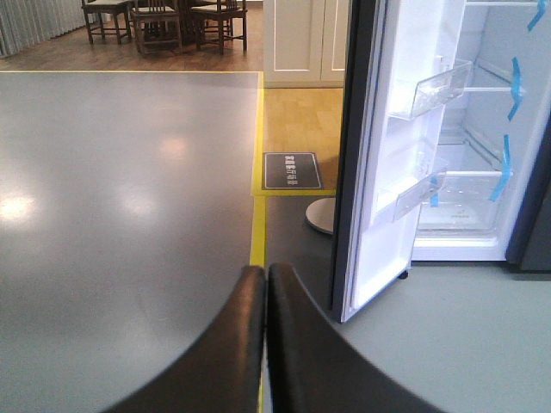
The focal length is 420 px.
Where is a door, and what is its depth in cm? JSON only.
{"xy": [379, 155], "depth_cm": 98.9}
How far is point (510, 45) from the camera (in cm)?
142.5
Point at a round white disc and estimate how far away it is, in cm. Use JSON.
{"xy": [320, 216], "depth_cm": 178.1}
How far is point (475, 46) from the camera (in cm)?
161.9
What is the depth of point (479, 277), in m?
1.477
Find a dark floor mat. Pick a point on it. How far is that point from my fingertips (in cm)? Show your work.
Where the fingertips would meet: pixel (266, 294), depth ≈ 12.0 cm
Dark floor mat: pixel (292, 169), depth ≈ 225.6 cm
Ahead = object depth − fingertip depth = 225.6 − 12.0 = 213.6 cm
Right of the fingertips ≈ 14.0 cm
Down from the fingertips ≈ -13.2 cm
Distance = √(ahead² + right² + down²) = √(213.6² + 14.0² + (-13.2)²) = 214.5 cm
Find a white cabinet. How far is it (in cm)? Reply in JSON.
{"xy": [306, 39], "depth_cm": 363.1}
